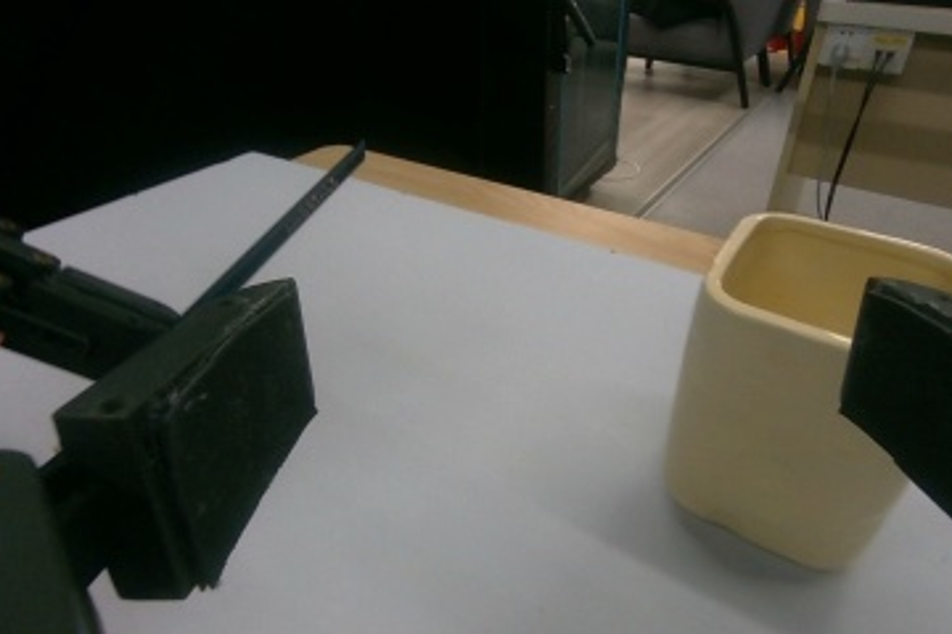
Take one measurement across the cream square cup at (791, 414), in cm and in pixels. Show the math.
Real size ≈ 12.8 cm
Edge pixels: (742, 534), (866, 233)
Apparent size = √((866 - 742)² + (534 - 233)²) = 326 px
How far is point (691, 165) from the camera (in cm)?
236.2
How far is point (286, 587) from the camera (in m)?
0.22
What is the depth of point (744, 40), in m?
3.02
